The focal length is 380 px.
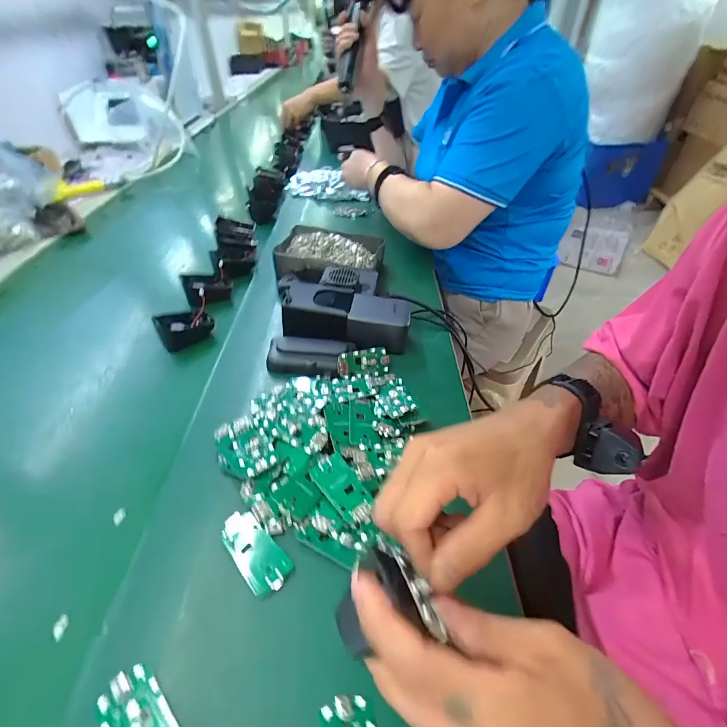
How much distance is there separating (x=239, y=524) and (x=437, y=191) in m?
0.548

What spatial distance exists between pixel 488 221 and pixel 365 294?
1.040 ft

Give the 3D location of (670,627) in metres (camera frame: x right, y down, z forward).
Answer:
(0.242, 0.209, 0.296)

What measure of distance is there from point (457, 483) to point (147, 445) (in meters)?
0.948

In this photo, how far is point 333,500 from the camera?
0.316 metres

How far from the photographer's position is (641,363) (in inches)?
12.73

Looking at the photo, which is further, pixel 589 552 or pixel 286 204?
pixel 286 204

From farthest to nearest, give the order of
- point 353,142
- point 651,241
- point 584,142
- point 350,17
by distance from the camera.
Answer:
1. point 651,241
2. point 353,142
3. point 350,17
4. point 584,142

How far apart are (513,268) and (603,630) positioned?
0.555 metres

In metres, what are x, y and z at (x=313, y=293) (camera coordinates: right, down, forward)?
(-0.063, -0.089, 0.478)

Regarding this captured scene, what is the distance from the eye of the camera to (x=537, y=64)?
554 millimetres

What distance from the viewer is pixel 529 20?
0.588 meters

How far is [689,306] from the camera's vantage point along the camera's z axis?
270 mm

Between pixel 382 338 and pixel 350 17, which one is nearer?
pixel 382 338

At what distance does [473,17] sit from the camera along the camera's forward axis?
22.81 inches

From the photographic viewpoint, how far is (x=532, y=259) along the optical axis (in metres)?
0.695

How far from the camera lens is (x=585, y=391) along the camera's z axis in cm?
30.0

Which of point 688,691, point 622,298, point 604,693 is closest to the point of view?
point 604,693

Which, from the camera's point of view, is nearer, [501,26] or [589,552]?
[589,552]

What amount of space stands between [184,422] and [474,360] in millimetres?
718

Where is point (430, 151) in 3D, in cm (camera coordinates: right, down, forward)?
(12.7, -40.4, 71.5)

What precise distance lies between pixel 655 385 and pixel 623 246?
2502 millimetres

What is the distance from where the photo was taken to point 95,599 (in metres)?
0.805
